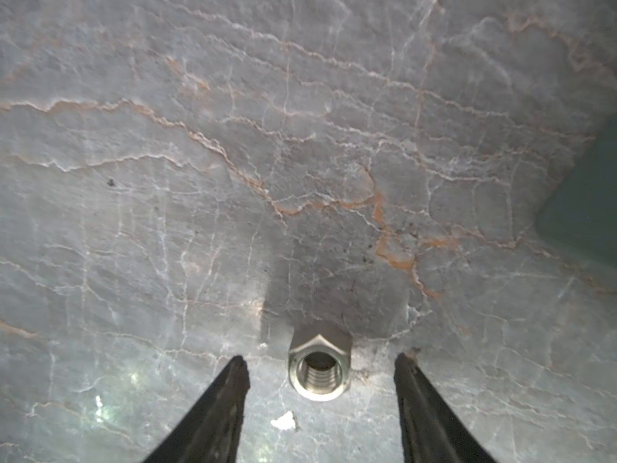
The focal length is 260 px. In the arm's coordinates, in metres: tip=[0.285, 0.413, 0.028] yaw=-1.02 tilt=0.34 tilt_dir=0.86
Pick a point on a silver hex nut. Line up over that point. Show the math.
Silver hex nut: at (319, 373)
Where the gripper would land: (318, 347)
Offset right in the image ≈ 0.000 m
Offset up in the image ≈ -0.009 m
Image right, in the arm's axes = (cos(yaw), sin(yaw)) = (cos(-1.02), sin(-1.02)) = (0.523, -0.852)
Image up, in the arm's axes = (-sin(yaw), cos(yaw)) = (0.852, 0.523)
Move = offset right × image right + offset up × image up = 0.000 × (0.523, -0.852) + (-0.009) × (0.852, 0.523) = (-0.008, -0.005) m
Target = tip + move = (0.285, 0.413) + (-0.008, -0.005) = (0.277, 0.408) m
Length of the move = √((-0.008)² + (-0.005)²) = 0.009 m
Already lined up (within 0.02 m)? 0.009 < 0.02, so yes
